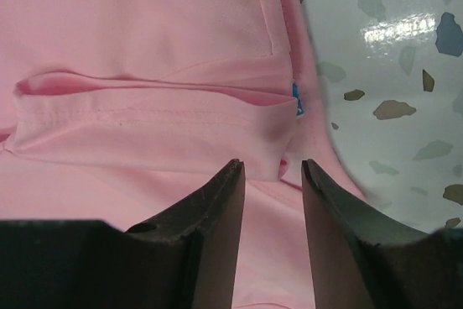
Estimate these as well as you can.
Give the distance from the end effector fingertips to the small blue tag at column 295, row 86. Close to 45 mm.
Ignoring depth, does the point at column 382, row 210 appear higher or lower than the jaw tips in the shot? The point at column 382, row 210 is lower in the shot.
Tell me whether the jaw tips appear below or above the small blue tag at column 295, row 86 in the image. The jaw tips appear below the small blue tag at column 295, row 86 in the image.
